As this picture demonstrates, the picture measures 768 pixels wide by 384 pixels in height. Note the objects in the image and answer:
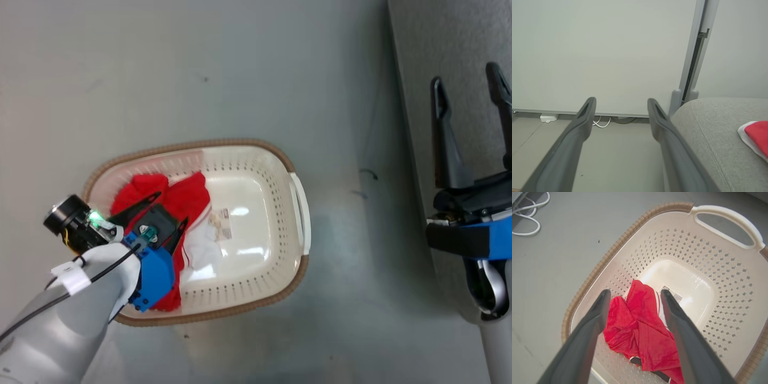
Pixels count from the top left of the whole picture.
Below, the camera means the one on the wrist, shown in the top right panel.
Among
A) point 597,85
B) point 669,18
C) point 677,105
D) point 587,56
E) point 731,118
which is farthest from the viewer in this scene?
point 677,105

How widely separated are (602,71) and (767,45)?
0.678 meters

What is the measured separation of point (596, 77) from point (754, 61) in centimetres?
68.5

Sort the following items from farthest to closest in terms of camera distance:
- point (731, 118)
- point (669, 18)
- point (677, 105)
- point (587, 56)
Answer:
point (677, 105), point (587, 56), point (669, 18), point (731, 118)

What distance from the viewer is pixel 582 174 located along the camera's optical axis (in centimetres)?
48.8

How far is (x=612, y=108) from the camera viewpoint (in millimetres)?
693

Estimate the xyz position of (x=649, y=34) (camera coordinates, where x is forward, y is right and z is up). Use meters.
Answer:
(0.520, 0.036, 0.242)

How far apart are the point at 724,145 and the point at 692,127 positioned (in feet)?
0.239

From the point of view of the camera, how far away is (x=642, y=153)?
59.9 centimetres

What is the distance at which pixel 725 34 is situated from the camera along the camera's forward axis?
528 mm

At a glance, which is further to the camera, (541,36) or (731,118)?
(541,36)

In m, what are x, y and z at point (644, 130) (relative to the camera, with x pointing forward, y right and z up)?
(0.730, 0.025, -0.190)

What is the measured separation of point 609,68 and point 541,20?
33.7cm

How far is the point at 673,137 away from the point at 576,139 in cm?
5.3

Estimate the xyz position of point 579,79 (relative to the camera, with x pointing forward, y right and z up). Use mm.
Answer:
(603, -291, 79)

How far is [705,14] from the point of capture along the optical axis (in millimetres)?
498

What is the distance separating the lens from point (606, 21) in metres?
0.489

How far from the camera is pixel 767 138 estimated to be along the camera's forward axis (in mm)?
201

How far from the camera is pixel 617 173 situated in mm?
513

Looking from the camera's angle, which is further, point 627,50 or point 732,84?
point 732,84

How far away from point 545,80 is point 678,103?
2.221ft

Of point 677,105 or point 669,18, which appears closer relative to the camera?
point 669,18

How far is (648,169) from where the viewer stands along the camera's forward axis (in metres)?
0.537
